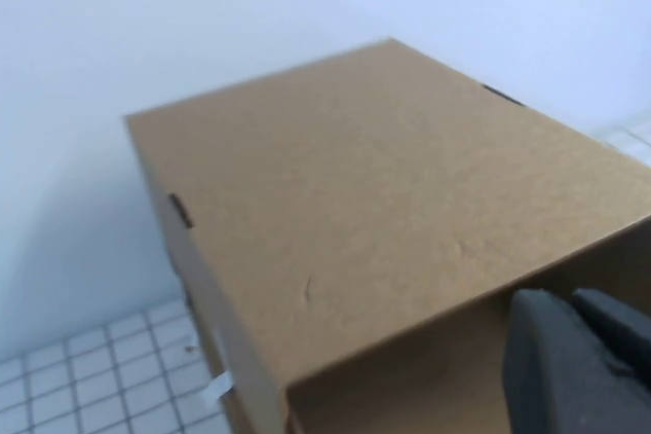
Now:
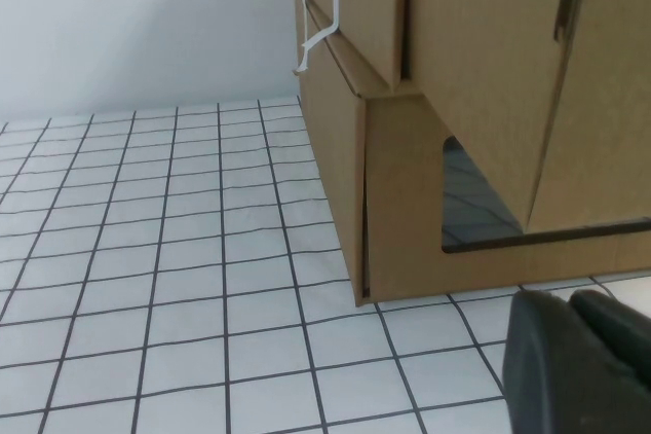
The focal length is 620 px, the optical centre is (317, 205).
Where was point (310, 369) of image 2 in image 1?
out of view
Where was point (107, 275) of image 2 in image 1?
out of view
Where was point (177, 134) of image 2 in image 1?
[75, 391]
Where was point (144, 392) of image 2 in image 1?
out of view
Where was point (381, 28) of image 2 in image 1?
out of view
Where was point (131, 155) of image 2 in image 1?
out of view
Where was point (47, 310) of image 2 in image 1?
out of view
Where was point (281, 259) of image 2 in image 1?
out of view
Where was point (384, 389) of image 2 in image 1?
out of view
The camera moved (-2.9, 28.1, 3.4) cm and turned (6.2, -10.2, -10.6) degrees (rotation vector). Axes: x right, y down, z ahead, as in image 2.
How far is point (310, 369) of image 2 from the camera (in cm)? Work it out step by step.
Match in image 1: out of view, so can't triangulate
Estimated depth ≈ 31.7 cm
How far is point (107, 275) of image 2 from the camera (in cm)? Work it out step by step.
Match in image 1: out of view, so can't triangulate
Estimated depth ≈ 39.4 cm
